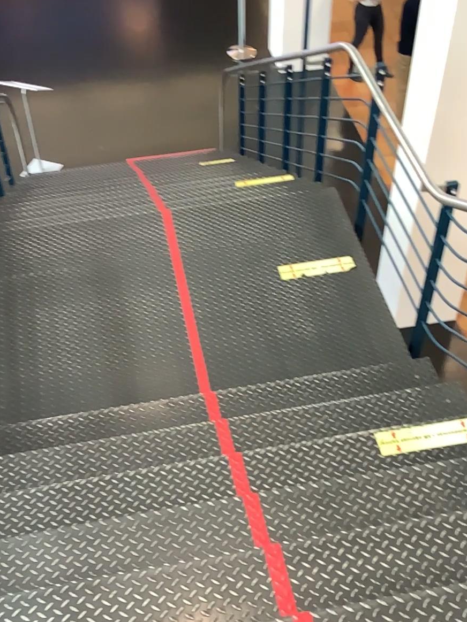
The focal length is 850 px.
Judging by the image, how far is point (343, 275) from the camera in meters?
4.49

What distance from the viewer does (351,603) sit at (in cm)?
222

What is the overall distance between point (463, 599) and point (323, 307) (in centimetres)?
231

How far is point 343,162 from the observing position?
16.4ft

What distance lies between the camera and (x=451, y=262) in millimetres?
3981

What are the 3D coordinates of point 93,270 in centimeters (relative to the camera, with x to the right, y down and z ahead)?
(-75, -21, 457)

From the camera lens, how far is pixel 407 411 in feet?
11.2

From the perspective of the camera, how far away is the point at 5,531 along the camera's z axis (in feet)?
9.17

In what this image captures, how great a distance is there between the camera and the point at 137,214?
5.00m

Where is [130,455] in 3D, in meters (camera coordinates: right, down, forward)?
(-0.40, 0.56, 3.26)

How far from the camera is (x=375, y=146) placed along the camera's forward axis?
440 centimetres

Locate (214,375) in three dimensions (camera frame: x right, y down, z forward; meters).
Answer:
(-0.09, 0.30, 3.99)

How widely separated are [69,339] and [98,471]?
3.83ft

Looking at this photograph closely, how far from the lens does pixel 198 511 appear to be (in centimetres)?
276

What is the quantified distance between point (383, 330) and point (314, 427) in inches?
38.6
